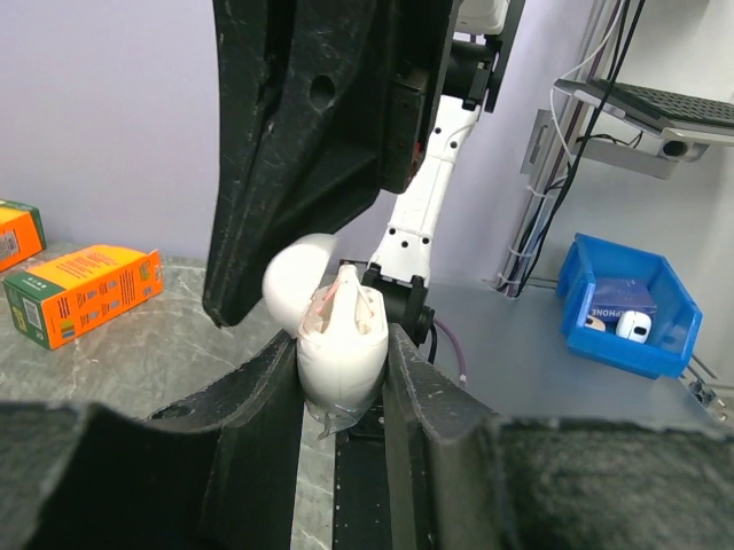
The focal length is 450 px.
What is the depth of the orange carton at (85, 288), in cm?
55.4
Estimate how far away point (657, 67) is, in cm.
66.7
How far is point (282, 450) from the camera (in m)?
0.09
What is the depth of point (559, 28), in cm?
63.5
